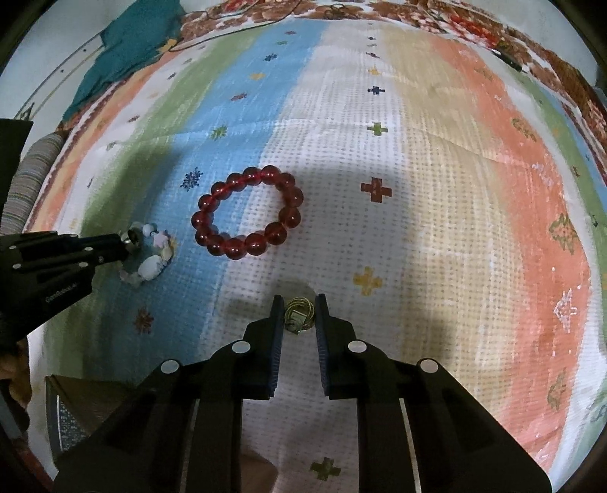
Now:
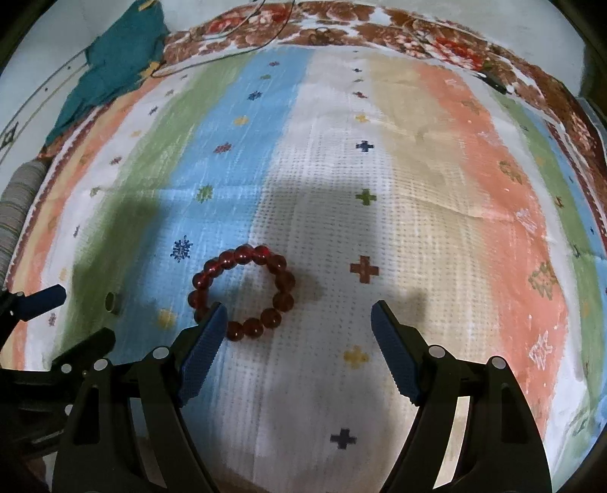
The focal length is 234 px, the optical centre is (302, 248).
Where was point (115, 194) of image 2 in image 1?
[130, 145]
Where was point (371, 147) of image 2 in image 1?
[382, 91]
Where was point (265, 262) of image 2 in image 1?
[273, 182]
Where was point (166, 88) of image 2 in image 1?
[184, 58]
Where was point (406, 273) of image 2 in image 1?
[421, 198]
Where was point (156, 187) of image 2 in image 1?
[172, 133]
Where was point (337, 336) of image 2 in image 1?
[347, 255]
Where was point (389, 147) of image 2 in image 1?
[400, 92]
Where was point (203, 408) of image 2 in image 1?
[193, 341]
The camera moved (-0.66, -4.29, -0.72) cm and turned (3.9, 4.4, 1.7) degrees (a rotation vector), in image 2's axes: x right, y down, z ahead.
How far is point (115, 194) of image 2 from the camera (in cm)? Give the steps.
Same point in image 1: (130, 145)
Lens distortion: too large to triangulate
Estimated depth ~ 21.0 cm
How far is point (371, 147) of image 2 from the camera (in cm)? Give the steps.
Same point in image 1: (382, 91)
Lens distortion: too large to triangulate
Estimated depth ~ 20.0 cm
